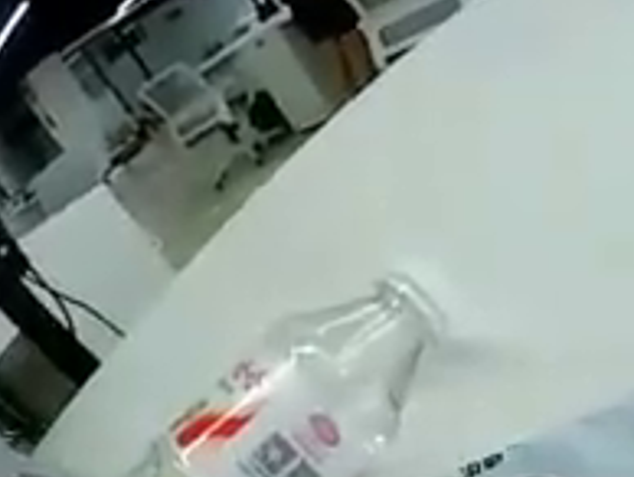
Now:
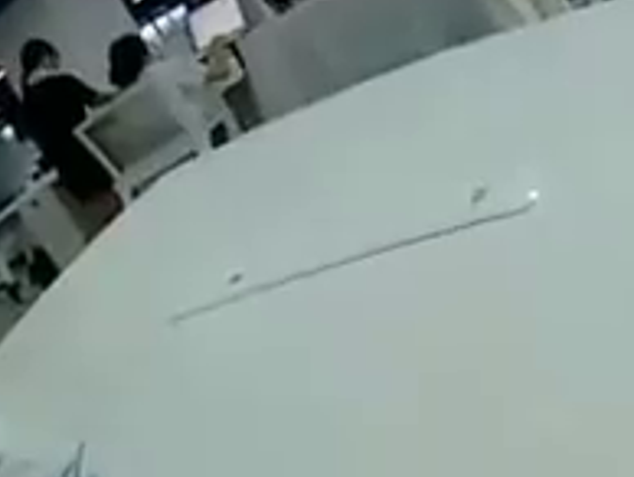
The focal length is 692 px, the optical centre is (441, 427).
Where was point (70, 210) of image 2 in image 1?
[297, 51]
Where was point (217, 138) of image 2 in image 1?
out of view
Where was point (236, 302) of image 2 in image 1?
out of view
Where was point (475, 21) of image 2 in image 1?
out of view
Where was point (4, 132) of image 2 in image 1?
out of view
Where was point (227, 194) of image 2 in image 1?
out of view
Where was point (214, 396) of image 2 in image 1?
out of view
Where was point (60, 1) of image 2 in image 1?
out of view
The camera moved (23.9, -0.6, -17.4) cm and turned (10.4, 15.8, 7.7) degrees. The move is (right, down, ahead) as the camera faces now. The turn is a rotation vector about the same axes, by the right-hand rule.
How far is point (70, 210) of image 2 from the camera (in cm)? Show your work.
Same point in image 1: (297, 51)
Lens distortion: too large to triangulate
Estimated depth ~ 367.2 cm
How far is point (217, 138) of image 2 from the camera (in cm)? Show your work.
Same point in image 1: out of view, so can't triangulate
Estimated depth ~ 281.0 cm
